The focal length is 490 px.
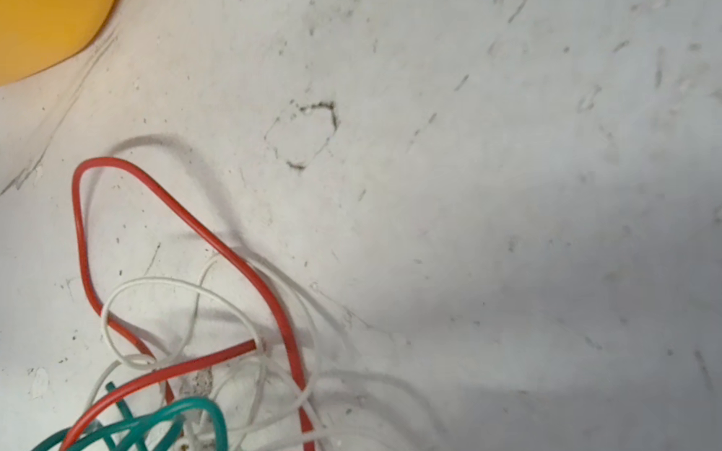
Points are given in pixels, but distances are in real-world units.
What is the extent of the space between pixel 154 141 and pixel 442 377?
0.419 ft

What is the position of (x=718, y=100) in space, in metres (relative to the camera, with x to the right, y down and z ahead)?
(0.063, -0.021, 0.111)

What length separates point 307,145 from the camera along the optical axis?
147 millimetres

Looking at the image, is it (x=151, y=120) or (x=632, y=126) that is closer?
(x=632, y=126)

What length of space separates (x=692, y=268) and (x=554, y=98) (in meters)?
0.041

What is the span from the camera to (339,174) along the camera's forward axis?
0.141m

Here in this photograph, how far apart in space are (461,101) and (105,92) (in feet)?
0.480

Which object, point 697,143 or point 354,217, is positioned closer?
point 697,143

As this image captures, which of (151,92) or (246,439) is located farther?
(151,92)

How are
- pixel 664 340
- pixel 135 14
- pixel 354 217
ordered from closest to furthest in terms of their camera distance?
1. pixel 664 340
2. pixel 354 217
3. pixel 135 14

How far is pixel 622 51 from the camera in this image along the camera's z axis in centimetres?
11.8

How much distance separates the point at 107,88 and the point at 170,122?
1.74 inches

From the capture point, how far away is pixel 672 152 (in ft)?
0.370

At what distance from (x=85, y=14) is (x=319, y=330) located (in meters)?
0.150

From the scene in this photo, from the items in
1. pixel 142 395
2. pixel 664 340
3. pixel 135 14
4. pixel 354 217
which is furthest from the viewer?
pixel 135 14

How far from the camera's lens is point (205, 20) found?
17.0 cm

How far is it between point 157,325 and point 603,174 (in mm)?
138

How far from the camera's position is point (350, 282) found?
0.446 ft

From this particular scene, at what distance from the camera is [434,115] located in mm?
132

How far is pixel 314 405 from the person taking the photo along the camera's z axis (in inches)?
5.34

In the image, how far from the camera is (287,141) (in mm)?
150

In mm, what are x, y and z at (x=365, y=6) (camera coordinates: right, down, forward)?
(-1, -56, 144)

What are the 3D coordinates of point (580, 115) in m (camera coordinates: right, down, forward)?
(0.044, -0.021, 0.120)
